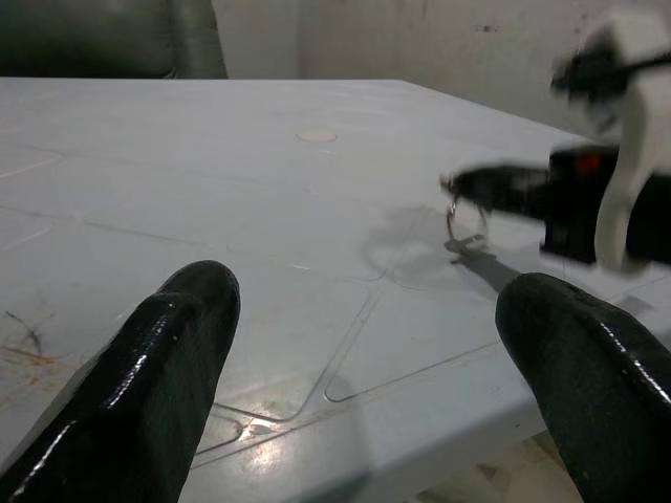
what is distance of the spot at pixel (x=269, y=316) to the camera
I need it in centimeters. 22.8 centimeters
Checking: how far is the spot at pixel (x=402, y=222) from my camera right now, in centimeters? 33.7 centimeters
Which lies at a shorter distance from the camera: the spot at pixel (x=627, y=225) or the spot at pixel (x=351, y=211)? the spot at pixel (x=627, y=225)
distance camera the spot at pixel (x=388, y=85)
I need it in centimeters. 87.3 centimeters
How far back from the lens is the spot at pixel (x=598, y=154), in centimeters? 21.0 centimeters
